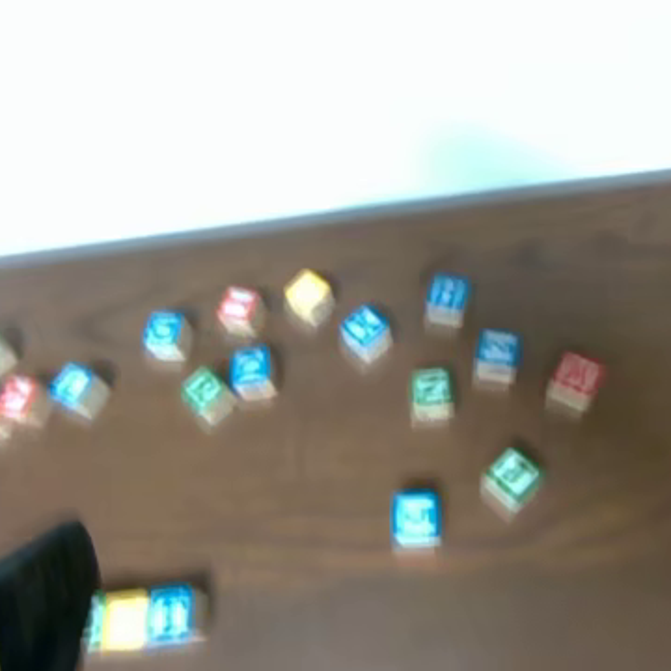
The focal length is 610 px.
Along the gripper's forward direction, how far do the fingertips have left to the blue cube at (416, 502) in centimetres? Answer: 26.7 cm
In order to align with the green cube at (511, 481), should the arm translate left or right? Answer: right
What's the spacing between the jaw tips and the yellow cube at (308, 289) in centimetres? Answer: 44.6 cm
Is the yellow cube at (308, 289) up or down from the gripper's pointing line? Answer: down
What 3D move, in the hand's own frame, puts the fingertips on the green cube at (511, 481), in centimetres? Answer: right by 8.9 cm, then down by 20.3 cm, then forward by 27.5 cm
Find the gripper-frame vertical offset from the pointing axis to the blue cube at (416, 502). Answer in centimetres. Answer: down by 21.5 cm
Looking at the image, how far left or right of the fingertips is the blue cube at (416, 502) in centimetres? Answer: right by 2.1 cm
